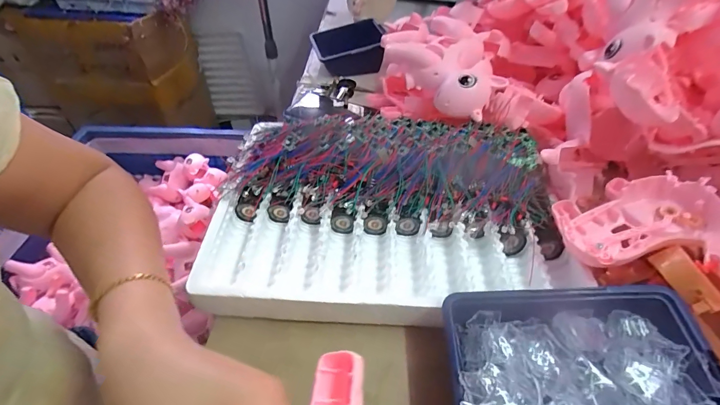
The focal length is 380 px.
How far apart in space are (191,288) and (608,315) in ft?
1.067

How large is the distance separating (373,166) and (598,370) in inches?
10.08

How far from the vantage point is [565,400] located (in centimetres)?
23.9

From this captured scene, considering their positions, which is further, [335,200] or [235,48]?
[235,48]

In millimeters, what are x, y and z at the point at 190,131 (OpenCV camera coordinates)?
(-456, -191, 1014)

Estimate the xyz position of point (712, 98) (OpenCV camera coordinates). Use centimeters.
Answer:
(33.1, -9.7, 35.4)

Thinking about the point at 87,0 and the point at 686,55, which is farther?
the point at 87,0

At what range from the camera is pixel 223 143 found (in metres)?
1.024

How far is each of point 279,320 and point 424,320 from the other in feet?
0.418

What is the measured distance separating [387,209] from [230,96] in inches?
53.15

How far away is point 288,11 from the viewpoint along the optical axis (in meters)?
1.220

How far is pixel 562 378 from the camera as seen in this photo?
0.246 m

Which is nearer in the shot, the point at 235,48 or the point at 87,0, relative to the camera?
the point at 87,0

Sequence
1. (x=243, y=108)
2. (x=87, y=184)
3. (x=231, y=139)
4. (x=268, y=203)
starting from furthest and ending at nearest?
(x=243, y=108), (x=231, y=139), (x=268, y=203), (x=87, y=184)

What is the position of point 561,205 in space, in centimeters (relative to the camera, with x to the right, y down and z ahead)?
(19.1, 0.3, 35.8)

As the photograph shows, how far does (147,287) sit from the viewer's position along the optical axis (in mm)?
233

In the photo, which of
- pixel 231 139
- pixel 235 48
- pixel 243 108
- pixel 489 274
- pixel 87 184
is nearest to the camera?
pixel 87 184

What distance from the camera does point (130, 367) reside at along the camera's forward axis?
0.190m

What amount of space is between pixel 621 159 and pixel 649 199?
0.093m

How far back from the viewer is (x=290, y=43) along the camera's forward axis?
4.281 feet

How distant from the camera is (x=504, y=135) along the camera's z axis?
1.348 ft

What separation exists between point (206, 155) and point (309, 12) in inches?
22.75

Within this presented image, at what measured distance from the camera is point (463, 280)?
0.330m
